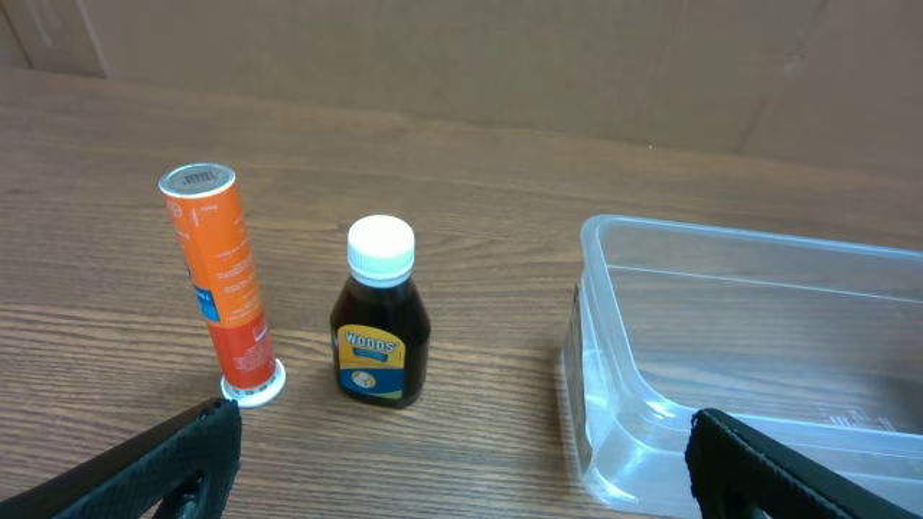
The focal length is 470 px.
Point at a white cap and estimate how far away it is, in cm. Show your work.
Position in the image: (380, 254)
Edge pixels: (381, 215), (381, 287)
Size in the image = 287 − 215 = 72 px
Physical size ≈ 3.3 cm
Depth = focal length × physical size ÷ size in the image = 470 × 3.3 ÷ 72 = 21.5 cm
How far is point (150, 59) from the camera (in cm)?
55.5
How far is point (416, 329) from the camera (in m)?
0.232
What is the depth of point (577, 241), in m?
0.417
